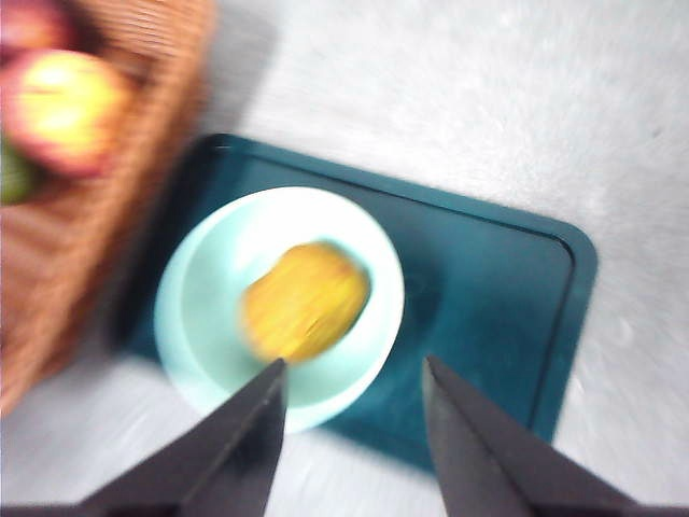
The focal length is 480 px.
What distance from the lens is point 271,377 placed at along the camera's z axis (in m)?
0.110

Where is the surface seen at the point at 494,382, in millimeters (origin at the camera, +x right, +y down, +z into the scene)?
(78, 69, 268)

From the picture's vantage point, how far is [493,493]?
76 mm

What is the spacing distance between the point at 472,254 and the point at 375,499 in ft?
0.484

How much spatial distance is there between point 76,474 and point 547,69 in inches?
15.27

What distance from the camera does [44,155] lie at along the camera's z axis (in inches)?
11.18

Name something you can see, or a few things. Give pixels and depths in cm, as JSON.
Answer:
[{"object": "golden oval fruit", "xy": [304, 301], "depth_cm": 25.0}]

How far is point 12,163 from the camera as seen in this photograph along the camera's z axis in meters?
0.296

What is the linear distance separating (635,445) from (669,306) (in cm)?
7.7

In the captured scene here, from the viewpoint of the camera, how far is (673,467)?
24.8 centimetres

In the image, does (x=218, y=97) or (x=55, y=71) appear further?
(x=218, y=97)

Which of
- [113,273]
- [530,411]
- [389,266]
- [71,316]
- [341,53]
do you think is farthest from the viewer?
[341,53]

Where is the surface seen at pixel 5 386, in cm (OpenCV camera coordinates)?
(-17.7, 6.6, 24.8)

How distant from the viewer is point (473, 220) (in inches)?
11.64

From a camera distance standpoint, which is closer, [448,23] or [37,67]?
[37,67]

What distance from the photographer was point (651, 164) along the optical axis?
0.957ft

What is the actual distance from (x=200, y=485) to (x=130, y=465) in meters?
0.261

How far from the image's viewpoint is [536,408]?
259mm
